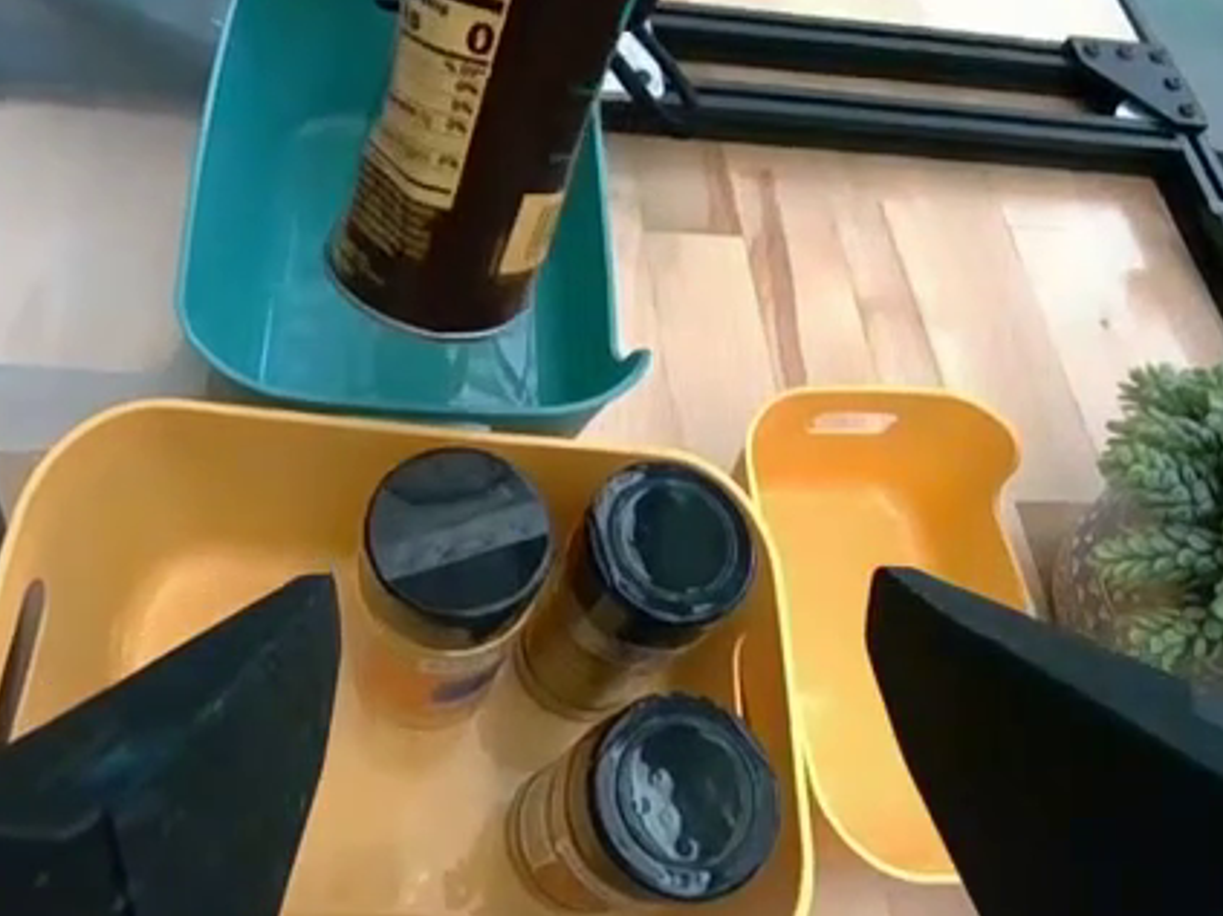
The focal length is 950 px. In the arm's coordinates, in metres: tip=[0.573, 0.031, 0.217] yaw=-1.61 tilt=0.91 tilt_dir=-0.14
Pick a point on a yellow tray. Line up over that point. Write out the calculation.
Yellow tray: at (140, 590)
Going straight down, the gripper lands at: (460, 877)
Error right in the image ≈ -0.106 m
Error up in the image ≈ 0.081 m
Image right, in the arm's axes = (cos(yaw), sin(yaw)) = (cos(-1.61), sin(-1.61)) = (-0.039, -0.999)
Image up, in the arm's axes = (-sin(yaw), cos(yaw)) = (0.999, -0.039)
Move = error right × image right + error up × image up = -0.106 × (-0.039, -0.999) + 0.081 × (0.999, -0.039) = (0.085, 0.103) m
New position = tip + move = (0.573, 0.031) + (0.085, 0.103) = (0.658, 0.134) m
Distance to move = √(0.085² + 0.103²) = 0.134 m
Lined up to begin with (within 0.02 m)? 0.134 ≥ 0.02, so no
